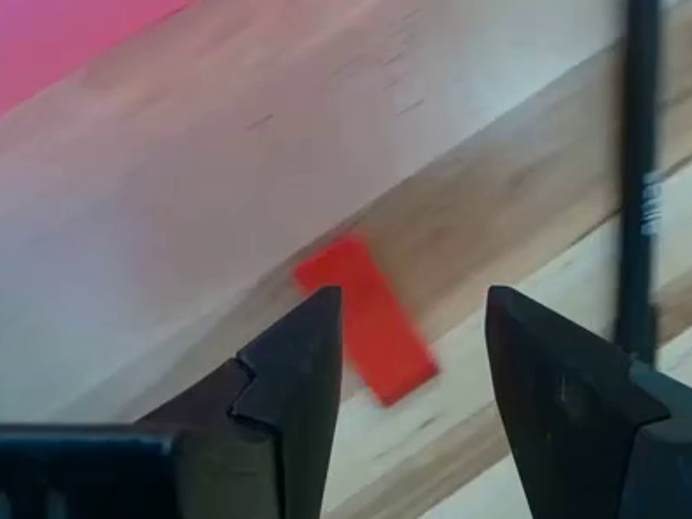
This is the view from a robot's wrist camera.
<question>Relative position in the image: is the small flat red eraser at (367, 318) right or left of the thin black pen at (640, 159)?</question>
<answer>Left</answer>
<question>To put the small flat red eraser at (367, 318) at the thin black pen at (640, 159), which way in the frame must it move? Answer with up or down.</question>
<answer>Up</answer>
